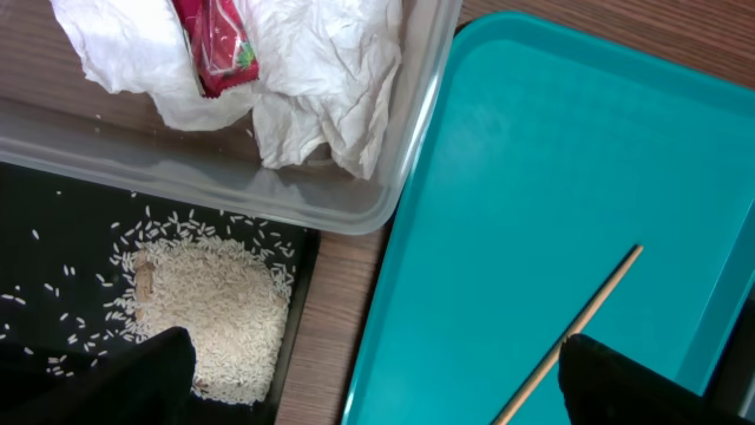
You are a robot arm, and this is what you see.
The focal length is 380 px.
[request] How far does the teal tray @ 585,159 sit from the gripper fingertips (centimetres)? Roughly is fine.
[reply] 26
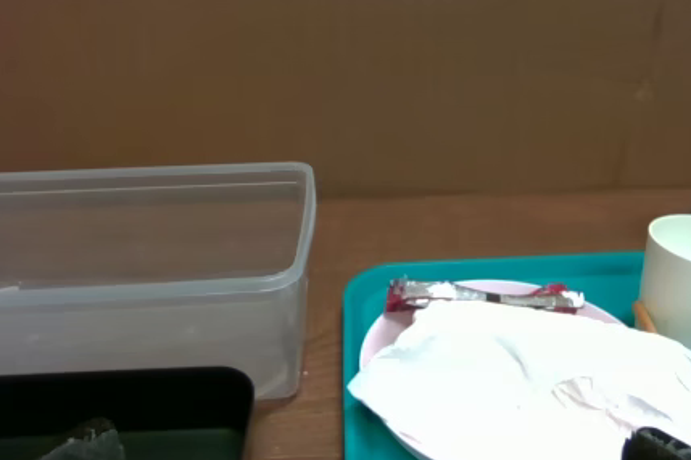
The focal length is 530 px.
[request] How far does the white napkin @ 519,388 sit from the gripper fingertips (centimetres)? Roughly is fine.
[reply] 22
